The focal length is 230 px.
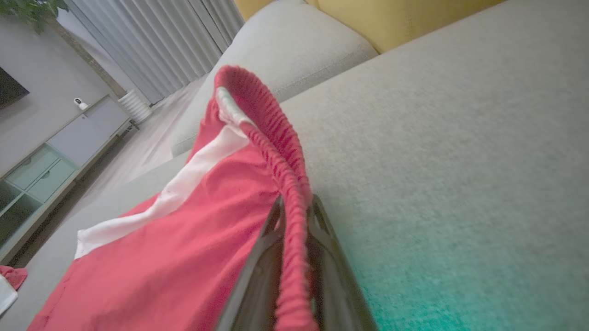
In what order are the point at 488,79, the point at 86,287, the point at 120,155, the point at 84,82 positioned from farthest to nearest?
1. the point at 84,82
2. the point at 120,155
3. the point at 86,287
4. the point at 488,79

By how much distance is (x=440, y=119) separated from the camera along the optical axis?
0.493 ft

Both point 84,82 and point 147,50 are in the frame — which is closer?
point 84,82

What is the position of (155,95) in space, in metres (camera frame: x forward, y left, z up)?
(3.554, 2.202, 1.408)

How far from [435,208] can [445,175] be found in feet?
0.072

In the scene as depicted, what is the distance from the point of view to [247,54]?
0.702 metres

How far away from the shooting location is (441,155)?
0.132m

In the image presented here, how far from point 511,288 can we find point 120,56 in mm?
4437

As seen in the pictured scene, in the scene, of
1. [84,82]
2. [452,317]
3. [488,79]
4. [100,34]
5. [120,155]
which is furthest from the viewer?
[100,34]

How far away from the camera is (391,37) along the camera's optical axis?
42.9 cm

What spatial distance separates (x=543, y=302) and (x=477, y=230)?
3.3 centimetres

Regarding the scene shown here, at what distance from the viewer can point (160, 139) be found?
1993mm

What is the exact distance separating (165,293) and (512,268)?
17.9cm

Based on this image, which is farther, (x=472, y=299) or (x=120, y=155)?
(x=120, y=155)

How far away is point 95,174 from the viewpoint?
224.5cm

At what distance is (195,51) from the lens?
321.8 cm

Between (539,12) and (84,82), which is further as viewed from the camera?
(84,82)

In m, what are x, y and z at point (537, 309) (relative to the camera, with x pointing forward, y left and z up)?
(0.076, -0.087, -0.045)

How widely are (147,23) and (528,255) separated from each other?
4148 mm

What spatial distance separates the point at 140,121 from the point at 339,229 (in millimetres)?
3657

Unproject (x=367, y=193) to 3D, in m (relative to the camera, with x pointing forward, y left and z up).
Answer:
(0.136, -0.044, -0.006)

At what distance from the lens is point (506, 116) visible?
0.427 ft

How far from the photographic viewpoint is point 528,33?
0.581 ft
